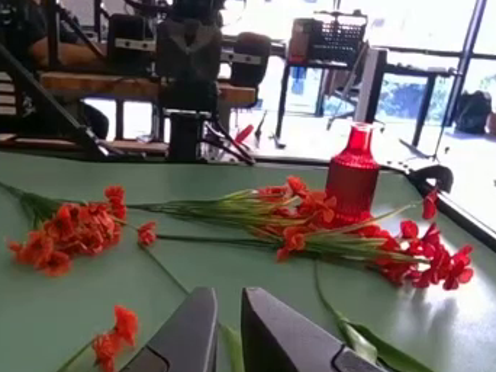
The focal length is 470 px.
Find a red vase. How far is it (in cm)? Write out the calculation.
Pixel: (351, 169)
Edge pixels: (330, 169), (377, 178)
Apparent span = √((377 - 330)² + (178 - 169)²) = 48 px
Actual span ≈ 5.5 cm
Distance = focal length × actual span / apparent span = 470 × 5.5 / 48 = 53.9 cm
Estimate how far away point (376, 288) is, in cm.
45.9
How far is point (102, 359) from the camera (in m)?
0.335
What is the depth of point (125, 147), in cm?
84.2
